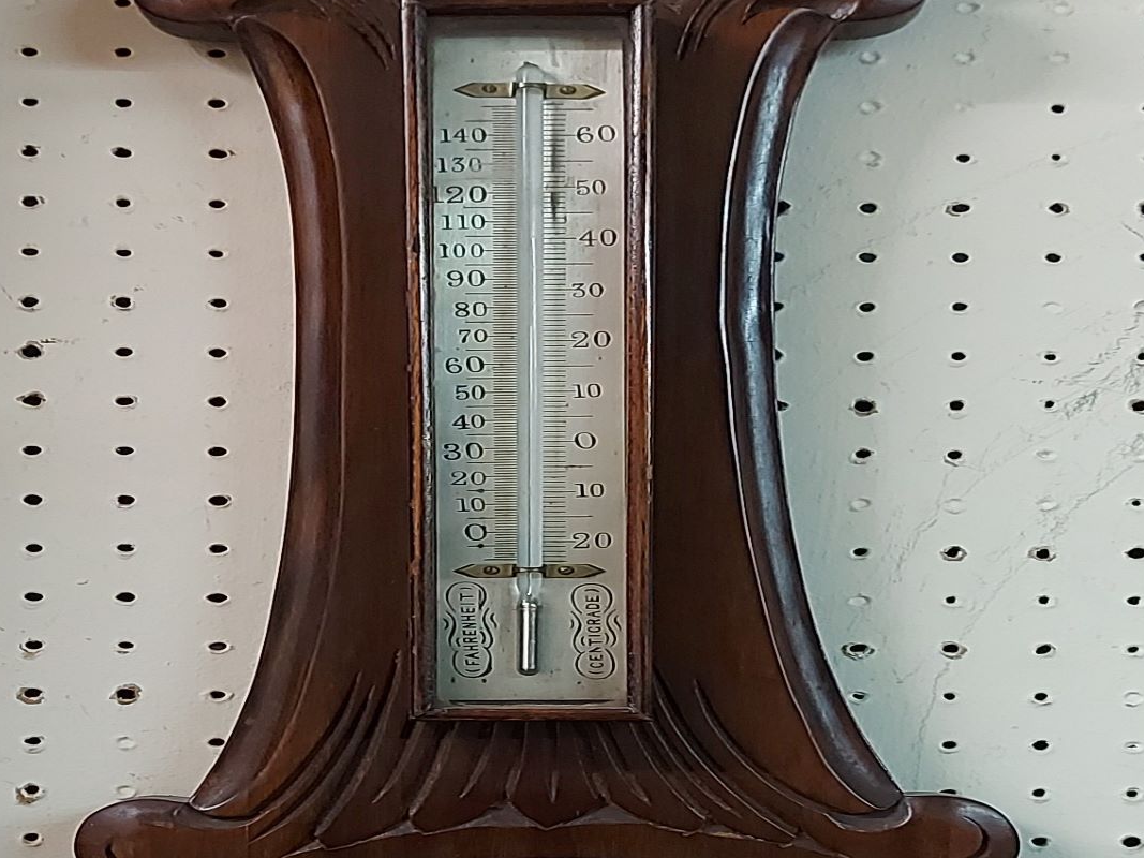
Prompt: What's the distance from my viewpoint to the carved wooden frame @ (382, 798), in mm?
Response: Looking through the camera, the carved wooden frame @ (382, 798) is about 543 mm away.

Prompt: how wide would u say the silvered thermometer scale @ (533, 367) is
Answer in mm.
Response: Measured across, the silvered thermometer scale @ (533, 367) comes to 44 mm.

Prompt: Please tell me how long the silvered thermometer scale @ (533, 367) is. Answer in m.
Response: The estimate for the length of the silvered thermometer scale @ (533, 367) is 0.141 m.

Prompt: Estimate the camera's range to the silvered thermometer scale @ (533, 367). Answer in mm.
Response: In camera coordinates, the silvered thermometer scale @ (533, 367) has a depth of 533 mm.

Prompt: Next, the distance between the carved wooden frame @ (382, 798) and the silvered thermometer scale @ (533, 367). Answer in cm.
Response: From the carved wooden frame @ (382, 798) to the silvered thermometer scale @ (533, 367) it is 9.5 cm.

